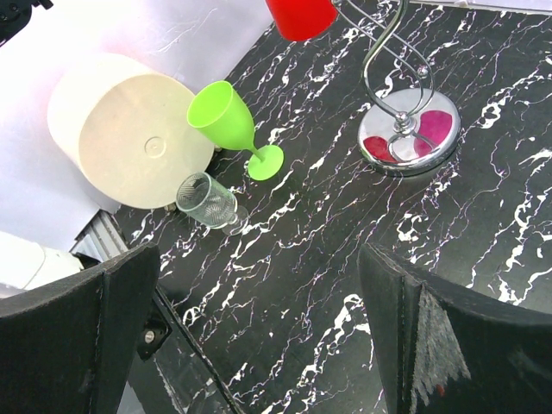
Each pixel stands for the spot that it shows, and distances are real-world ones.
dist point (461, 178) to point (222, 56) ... 0.62 meters
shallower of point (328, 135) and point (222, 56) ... point (328, 135)
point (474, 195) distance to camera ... 0.42 meters
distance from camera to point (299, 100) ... 0.65 meters
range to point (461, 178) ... 0.44 meters
